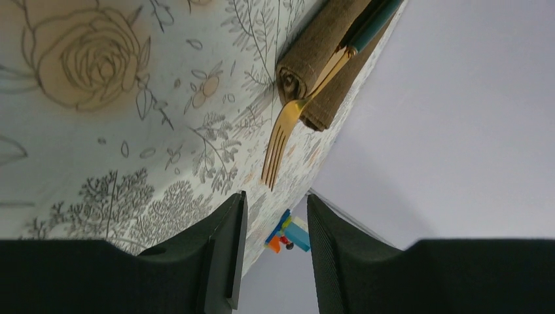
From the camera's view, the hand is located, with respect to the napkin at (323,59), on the left.
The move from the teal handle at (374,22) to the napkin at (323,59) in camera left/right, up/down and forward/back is 41 mm left, 39 mm down and 36 mm back.
